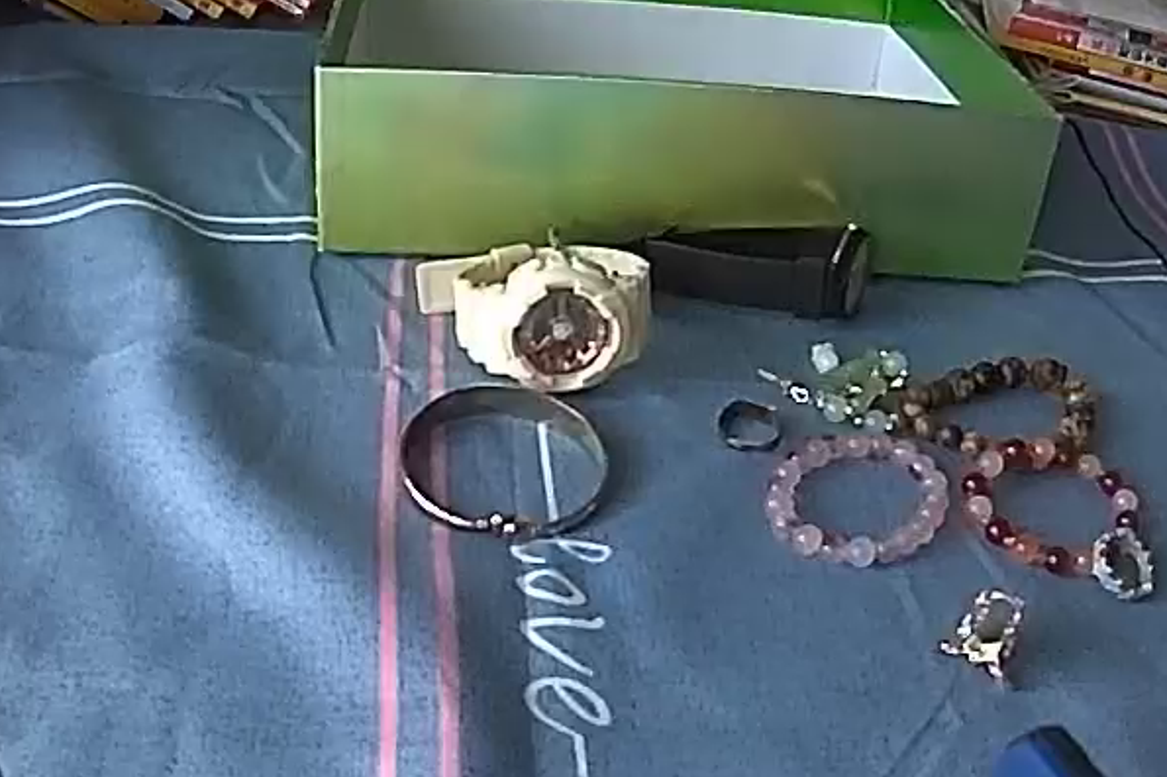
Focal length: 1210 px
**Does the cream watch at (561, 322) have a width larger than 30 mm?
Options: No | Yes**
Yes

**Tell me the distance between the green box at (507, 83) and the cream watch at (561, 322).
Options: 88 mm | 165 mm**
88 mm

